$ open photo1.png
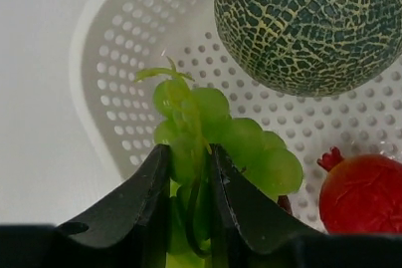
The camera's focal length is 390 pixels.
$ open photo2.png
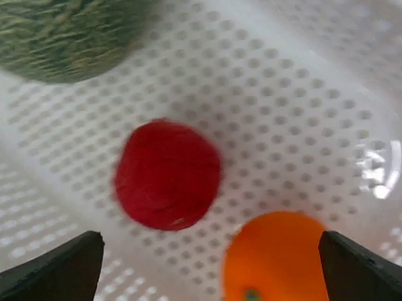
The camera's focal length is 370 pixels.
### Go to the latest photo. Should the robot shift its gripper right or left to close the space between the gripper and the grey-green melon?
left

